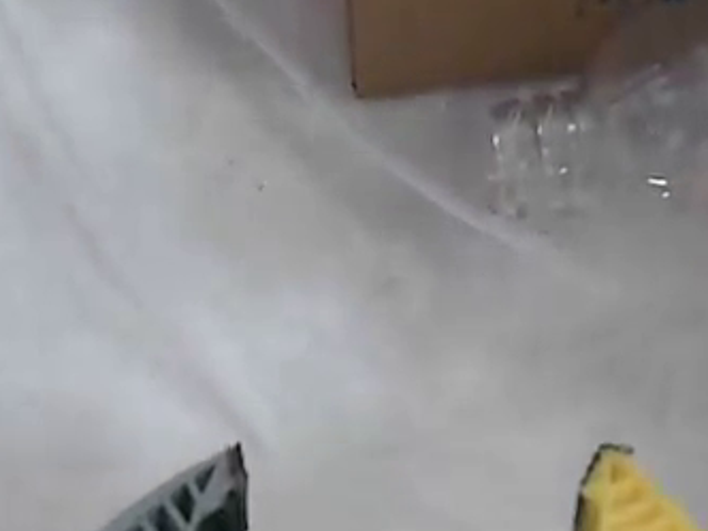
Estimate the distance between the camera and the spot at (158, 99). (in m) -> 0.193
Need depth of the spot at (224, 118) from the camera. (in m) -> 0.191
What's the as-the-crow-flies distance from the spot at (271, 205) to the spot at (237, 293) (m)? -> 0.018
depth from camera for the spot at (237, 293)
(in m) -> 0.179
Please report the distance between the lens and the spot at (591, 79). (in m) -> 0.185
